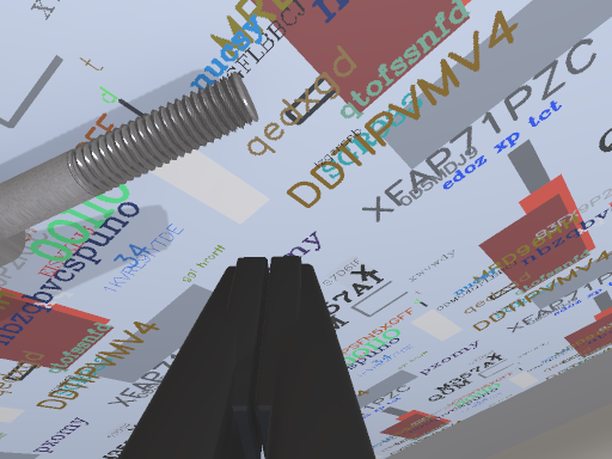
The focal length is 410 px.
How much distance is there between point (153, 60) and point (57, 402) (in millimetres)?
166

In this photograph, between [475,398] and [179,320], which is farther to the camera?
[475,398]

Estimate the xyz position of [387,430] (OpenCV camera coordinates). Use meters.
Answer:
(0.065, 0.161, 0.328)

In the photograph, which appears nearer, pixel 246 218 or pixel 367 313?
pixel 246 218

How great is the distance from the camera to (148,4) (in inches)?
3.31

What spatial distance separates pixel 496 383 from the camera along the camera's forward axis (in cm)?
30.6

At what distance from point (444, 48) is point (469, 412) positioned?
0.328 m

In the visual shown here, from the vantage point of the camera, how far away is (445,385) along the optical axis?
0.284 meters

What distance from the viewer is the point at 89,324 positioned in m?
0.151

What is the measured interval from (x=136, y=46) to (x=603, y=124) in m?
0.146

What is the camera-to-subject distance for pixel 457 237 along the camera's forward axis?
16.6cm

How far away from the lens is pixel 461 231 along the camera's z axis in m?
0.163

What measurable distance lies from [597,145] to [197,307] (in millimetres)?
158

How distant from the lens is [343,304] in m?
0.181

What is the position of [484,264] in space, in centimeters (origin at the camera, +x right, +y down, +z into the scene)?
(8.0, 1.6, 18.5)

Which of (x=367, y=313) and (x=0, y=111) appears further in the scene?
(x=367, y=313)

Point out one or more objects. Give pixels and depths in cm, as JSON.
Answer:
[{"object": "bolt", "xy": [120, 158], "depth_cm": 9.0}]

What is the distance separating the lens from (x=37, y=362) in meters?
0.160
